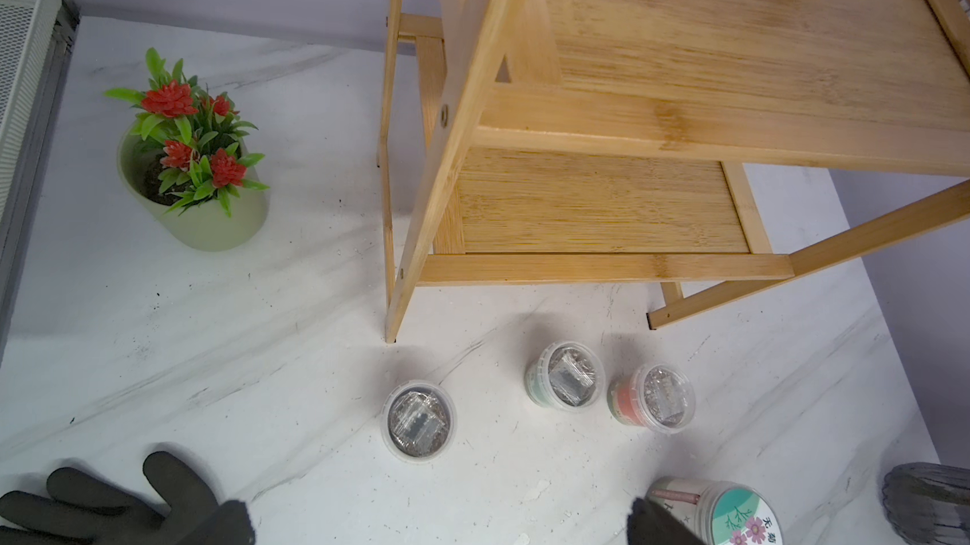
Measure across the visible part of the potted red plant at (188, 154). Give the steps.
Real size ≈ 12.6 cm
Edges: (140, 203), (235, 108)
Size in pixels = √((235 − 140)² + (203 − 108)²) = 134 px
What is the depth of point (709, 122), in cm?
15.5
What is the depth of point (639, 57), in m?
0.163
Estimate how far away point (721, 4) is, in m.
0.186
